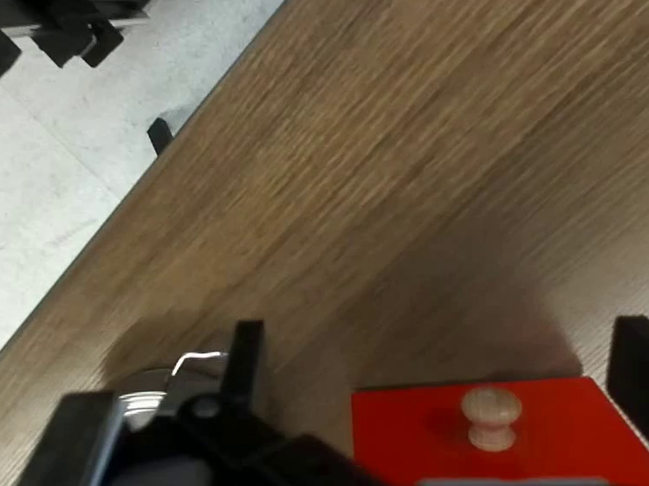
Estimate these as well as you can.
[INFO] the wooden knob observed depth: 28 centimeters.
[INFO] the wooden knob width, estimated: 2 centimeters.
